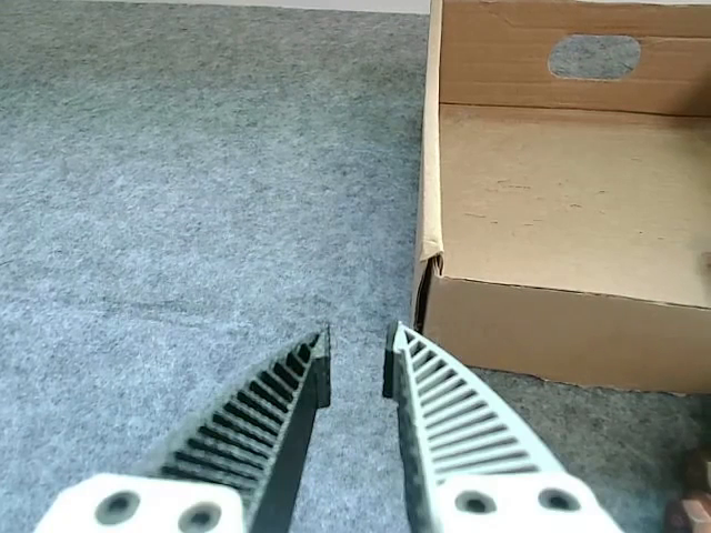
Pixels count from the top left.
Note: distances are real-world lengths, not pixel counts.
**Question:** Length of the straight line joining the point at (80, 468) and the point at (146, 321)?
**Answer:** 6 centimeters or so.

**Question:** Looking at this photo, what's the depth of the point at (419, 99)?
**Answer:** It's 32 centimeters away.

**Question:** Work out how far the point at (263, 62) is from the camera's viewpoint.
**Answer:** I'd say 35 centimeters.

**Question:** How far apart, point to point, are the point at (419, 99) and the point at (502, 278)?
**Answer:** About 14 centimeters, straight-line.

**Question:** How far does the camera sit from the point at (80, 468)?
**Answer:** I'd estimate 18 centimeters.

